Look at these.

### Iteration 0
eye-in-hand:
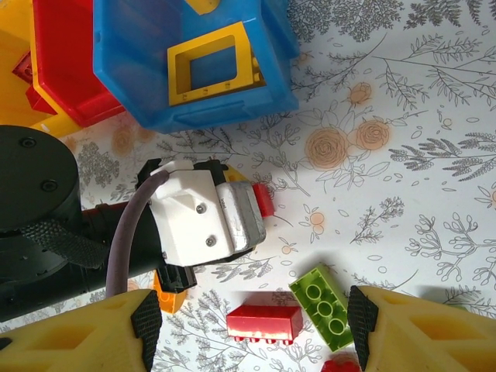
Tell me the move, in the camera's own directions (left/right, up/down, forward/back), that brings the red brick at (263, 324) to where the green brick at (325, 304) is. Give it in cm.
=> 5.2 right; 2.0 up; 0.7 back

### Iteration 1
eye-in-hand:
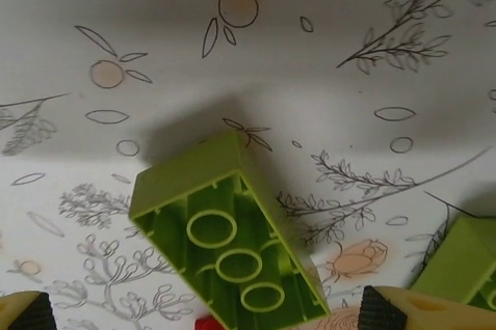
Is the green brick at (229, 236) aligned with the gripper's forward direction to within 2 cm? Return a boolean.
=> True
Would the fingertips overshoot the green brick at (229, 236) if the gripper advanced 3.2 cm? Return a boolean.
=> True
